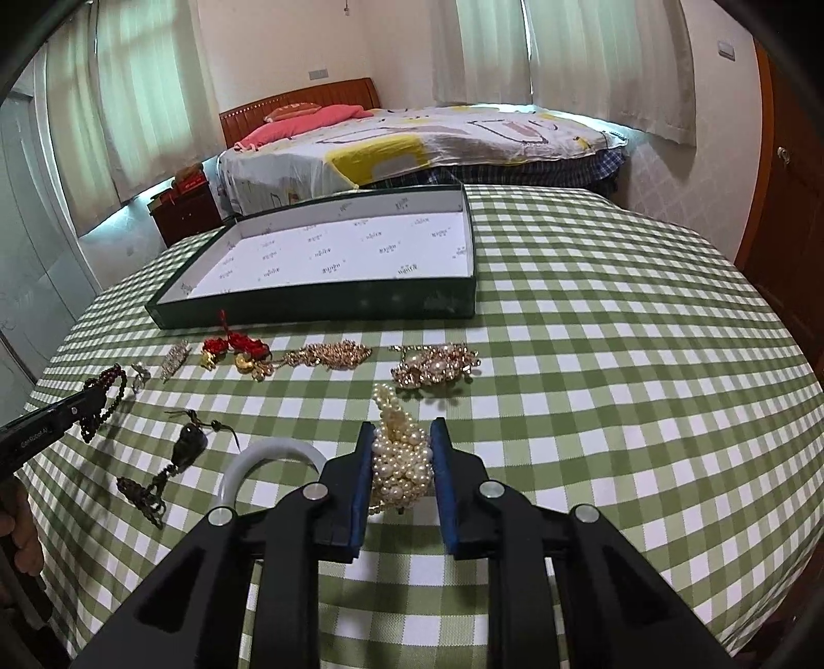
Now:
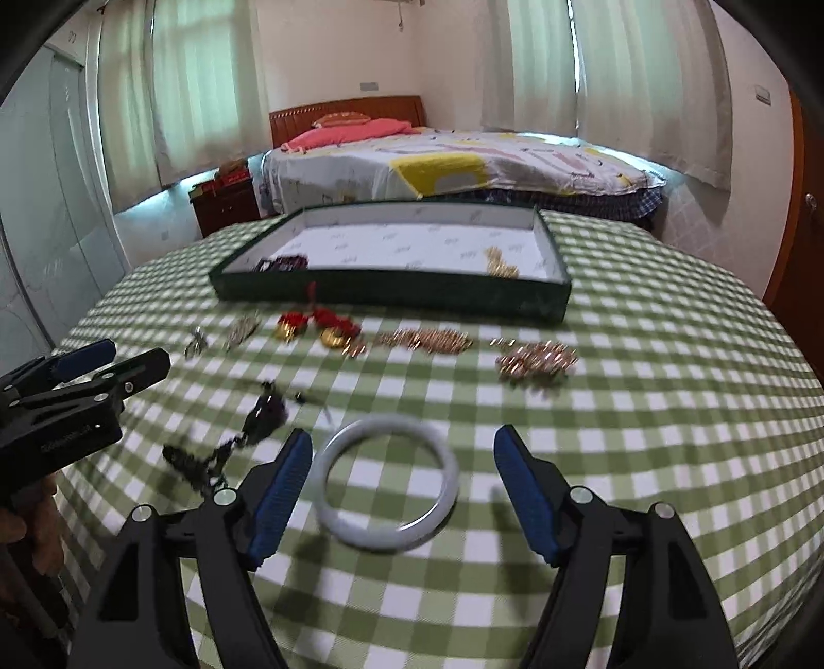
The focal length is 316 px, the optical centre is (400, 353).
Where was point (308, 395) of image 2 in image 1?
[222, 422]
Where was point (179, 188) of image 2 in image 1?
[138, 201]
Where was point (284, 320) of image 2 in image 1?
[206, 348]
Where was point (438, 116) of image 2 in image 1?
[390, 95]
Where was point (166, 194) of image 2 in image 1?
[126, 210]
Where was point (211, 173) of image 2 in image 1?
[168, 182]
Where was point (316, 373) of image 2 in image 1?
[230, 399]
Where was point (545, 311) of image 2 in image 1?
[453, 308]
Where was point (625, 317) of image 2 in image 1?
[555, 300]
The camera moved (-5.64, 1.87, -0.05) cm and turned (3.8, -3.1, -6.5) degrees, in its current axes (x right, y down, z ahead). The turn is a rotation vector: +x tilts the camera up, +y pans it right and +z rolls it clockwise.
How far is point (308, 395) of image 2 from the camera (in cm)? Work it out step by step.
In image 1: (222, 422)
Lens distortion: too large to triangulate
Depth by eye ≈ 18.6 cm
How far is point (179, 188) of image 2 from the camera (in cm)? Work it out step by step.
In image 1: (138, 201)
Lens distortion: too large to triangulate
Depth by eye ≈ 172.3 cm
